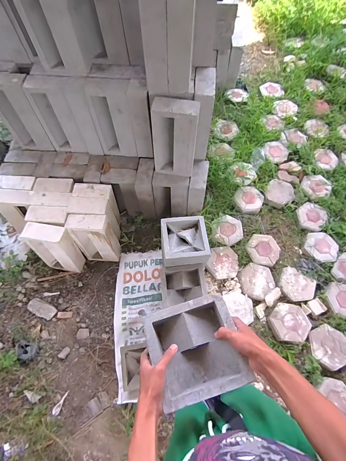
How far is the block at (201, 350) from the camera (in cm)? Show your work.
Endpoints: (175, 305), (210, 398)
Physical size: about 22.6 cm
Apparent size = sqrt((210 - 175)^2 + (398 - 305)^2) = 99 px
Focal length: about 250 px
Distance from the camera = focal length * physical size / apparent size = 250 * 22.6 / 99 = 57.1 cm
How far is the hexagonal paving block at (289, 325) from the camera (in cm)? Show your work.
Endpoints: (268, 323), (311, 323)
Physical size: about 23.4 cm
Apparent size = 311 - 268 = 43 px
Distance from the camera = focal length * physical size / apparent size = 250 * 23.4 / 43 = 136.0 cm
